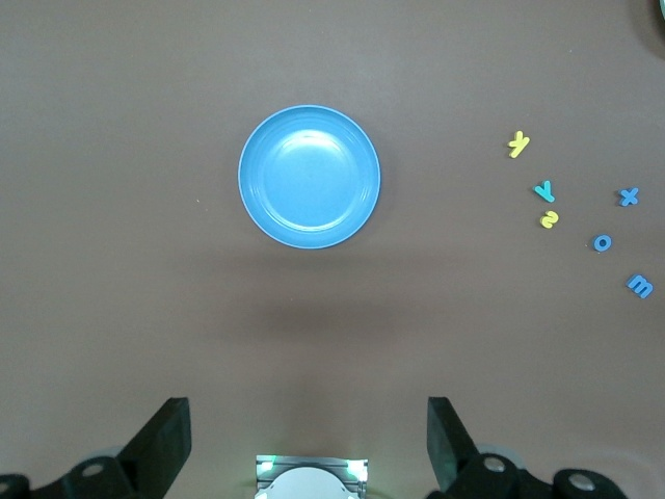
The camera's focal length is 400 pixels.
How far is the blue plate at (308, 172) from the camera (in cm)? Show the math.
Actual size: about 19.6 cm
Edges: (309, 105), (309, 247)
Apparent size = 247 - 105 = 142 px
Depth = focal length * actual size / apparent size = 400 * 19.6 / 142 = 55.2 cm
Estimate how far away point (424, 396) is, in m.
0.670
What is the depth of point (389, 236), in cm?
60.3
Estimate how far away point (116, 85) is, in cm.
55.2
